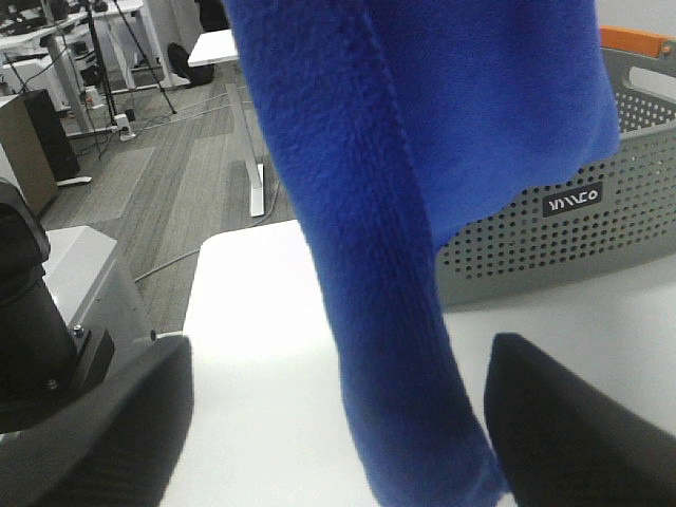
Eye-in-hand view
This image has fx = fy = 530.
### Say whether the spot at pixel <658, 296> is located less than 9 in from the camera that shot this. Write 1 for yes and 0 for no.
0

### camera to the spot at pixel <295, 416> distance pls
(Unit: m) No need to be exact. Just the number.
0.44

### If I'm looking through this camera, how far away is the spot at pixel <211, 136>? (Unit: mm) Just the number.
2891

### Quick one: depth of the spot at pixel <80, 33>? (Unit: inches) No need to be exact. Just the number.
116

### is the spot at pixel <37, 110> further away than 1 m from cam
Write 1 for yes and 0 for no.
1

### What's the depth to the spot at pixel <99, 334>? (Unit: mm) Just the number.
499

